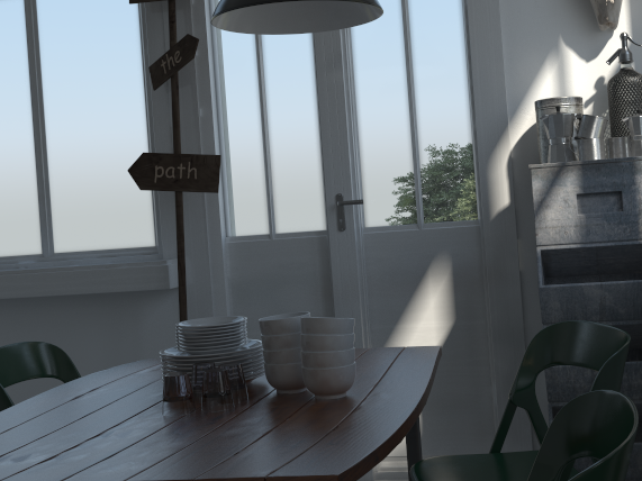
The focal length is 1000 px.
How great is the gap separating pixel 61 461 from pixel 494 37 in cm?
295

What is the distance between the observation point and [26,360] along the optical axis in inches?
153

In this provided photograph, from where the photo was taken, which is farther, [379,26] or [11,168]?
[11,168]

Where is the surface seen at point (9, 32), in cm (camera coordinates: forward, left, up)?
(511, 157, 106)

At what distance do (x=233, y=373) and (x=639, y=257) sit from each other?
6.32 meters

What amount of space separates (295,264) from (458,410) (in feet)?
3.35

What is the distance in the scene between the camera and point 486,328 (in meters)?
4.54

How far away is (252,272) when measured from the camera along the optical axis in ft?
15.8

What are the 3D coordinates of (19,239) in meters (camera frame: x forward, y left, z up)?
(5.16, 1.52, 0.01)

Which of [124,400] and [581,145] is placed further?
[581,145]

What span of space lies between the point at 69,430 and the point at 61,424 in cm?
10

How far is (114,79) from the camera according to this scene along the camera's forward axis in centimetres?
498

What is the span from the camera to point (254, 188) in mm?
4815

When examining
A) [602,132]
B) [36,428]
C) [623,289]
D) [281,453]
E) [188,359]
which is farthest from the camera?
[602,132]

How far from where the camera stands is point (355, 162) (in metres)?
4.65

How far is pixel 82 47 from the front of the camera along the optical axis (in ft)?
16.5

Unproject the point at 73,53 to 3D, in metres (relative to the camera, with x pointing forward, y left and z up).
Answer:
(5.03, 1.23, 0.94)

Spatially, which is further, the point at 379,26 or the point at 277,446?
the point at 379,26

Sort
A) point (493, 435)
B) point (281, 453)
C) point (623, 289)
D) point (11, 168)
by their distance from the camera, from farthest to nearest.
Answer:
point (11, 168) > point (493, 435) > point (623, 289) > point (281, 453)

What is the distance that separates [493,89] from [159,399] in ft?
7.60

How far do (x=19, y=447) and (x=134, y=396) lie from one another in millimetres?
556

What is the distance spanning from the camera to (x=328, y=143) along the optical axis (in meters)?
4.63

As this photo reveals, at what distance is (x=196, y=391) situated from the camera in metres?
18.9
